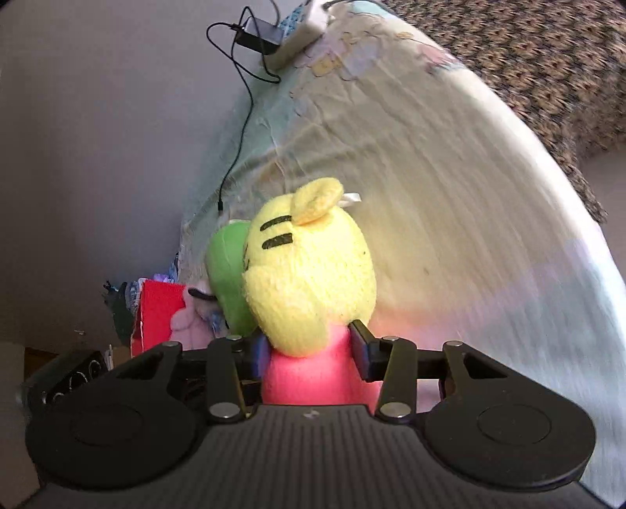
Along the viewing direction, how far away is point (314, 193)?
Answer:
~14.5 centimeters
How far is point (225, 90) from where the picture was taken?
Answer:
~57.3 centimeters
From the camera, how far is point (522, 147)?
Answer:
~13.1 centimeters
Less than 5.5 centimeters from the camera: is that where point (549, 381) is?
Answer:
No
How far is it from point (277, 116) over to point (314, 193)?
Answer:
~31.3 centimeters
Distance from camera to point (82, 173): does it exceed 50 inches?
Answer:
No
